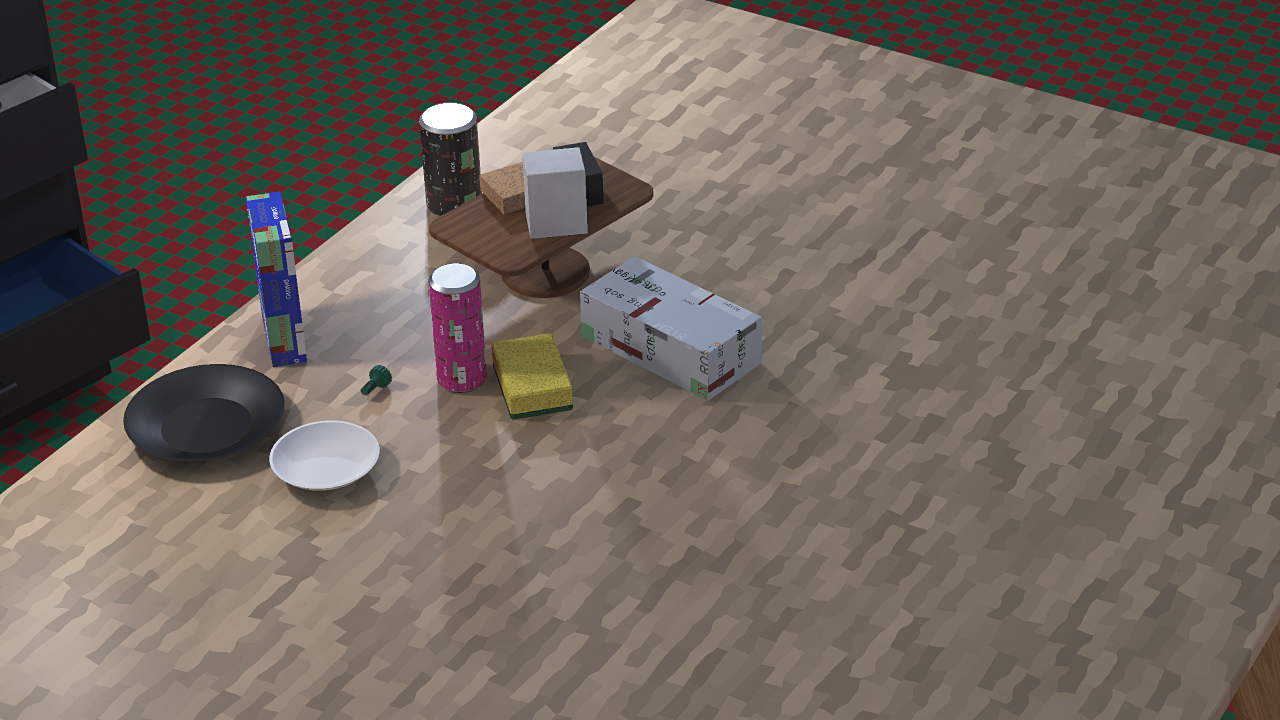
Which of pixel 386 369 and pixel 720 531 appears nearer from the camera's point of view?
pixel 720 531

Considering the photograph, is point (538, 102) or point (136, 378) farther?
point (136, 378)

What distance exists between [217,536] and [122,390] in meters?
1.656

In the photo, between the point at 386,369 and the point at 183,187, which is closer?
the point at 386,369

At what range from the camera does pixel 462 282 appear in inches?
98.15

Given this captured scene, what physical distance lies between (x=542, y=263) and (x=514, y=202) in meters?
0.089

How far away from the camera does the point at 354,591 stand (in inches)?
91.08

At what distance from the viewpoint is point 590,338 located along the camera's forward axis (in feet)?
8.635

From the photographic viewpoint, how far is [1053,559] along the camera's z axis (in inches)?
91.74

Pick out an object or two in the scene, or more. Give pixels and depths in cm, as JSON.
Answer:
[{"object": "box", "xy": [276, 279], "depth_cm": 254.4}]

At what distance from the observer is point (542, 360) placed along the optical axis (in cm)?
255.6

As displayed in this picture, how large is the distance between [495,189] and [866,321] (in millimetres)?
433

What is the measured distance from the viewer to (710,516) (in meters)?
2.392

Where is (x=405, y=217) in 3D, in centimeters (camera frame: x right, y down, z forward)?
(-27.4, -16.7, 284.2)

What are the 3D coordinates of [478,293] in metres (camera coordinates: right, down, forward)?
(-0.166, -0.069, 2.505)

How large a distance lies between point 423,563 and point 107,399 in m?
1.748

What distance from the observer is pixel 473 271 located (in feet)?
8.231

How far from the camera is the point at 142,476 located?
246.1 centimetres
